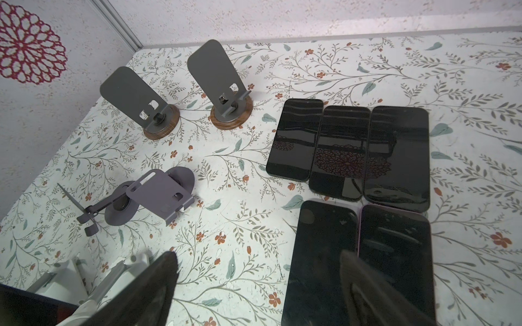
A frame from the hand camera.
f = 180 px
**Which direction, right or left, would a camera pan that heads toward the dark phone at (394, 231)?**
right

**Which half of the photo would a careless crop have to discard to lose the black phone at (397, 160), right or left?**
right

